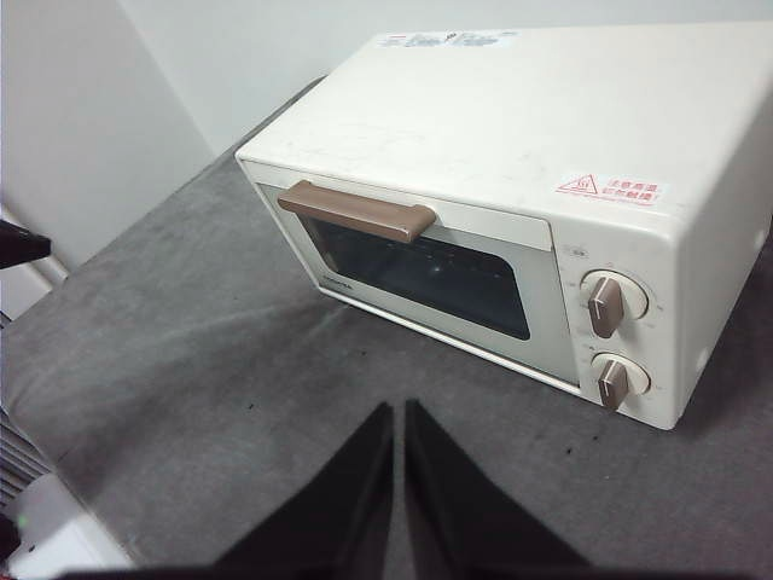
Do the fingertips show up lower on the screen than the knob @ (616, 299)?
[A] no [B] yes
B
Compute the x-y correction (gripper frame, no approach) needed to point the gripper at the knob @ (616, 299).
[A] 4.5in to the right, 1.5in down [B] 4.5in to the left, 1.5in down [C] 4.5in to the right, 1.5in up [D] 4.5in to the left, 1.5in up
A
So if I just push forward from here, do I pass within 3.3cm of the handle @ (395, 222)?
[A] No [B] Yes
B
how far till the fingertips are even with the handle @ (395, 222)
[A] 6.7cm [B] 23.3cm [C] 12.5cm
B
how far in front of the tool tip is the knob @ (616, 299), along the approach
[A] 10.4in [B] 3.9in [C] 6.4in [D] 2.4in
C
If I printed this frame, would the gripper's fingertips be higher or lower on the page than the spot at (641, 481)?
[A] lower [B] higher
B
